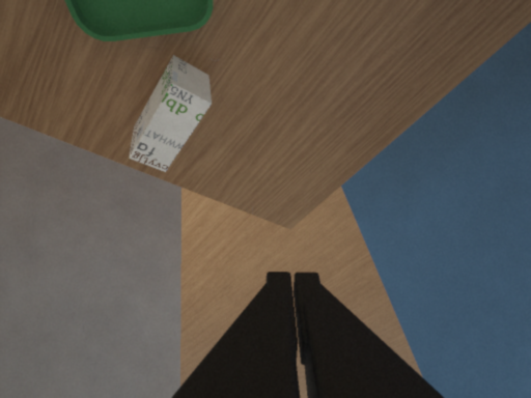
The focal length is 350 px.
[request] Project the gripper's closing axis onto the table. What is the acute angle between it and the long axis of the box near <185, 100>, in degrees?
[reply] Around 54°
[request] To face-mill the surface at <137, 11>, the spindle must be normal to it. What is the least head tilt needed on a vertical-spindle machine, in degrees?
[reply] Around 0°
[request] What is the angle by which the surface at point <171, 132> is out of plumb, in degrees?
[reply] Around 90°
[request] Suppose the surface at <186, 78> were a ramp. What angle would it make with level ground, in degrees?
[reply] Around 90°
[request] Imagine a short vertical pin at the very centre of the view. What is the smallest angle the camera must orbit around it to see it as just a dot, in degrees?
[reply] Around 48°
